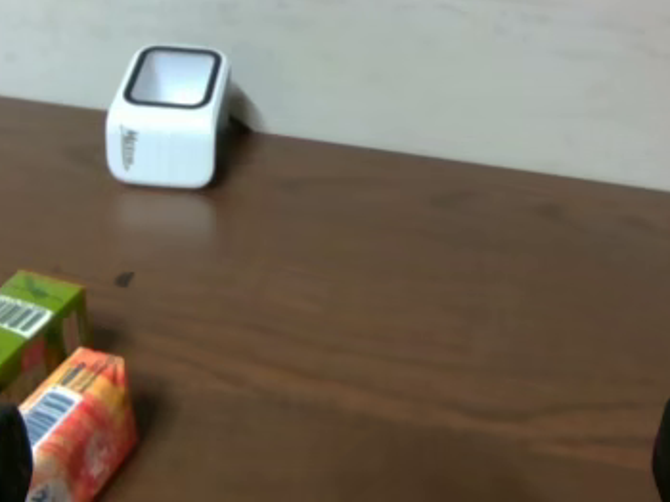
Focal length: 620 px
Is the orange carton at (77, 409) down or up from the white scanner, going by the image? down
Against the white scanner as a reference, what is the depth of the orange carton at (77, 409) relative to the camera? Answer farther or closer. closer
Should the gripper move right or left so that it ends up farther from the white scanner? right
